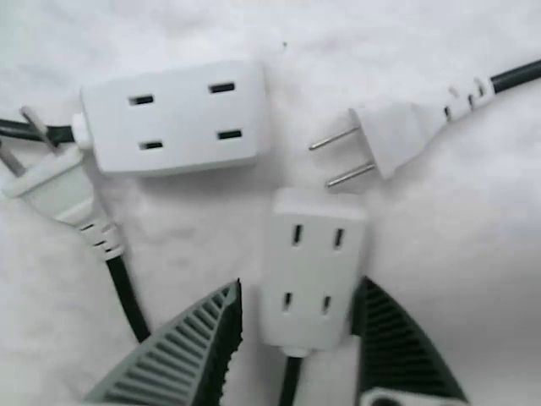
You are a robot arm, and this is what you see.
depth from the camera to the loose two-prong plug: 10.7 centimetres.
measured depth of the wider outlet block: 9.7 centimetres.
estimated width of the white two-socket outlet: 3.1 centimetres.
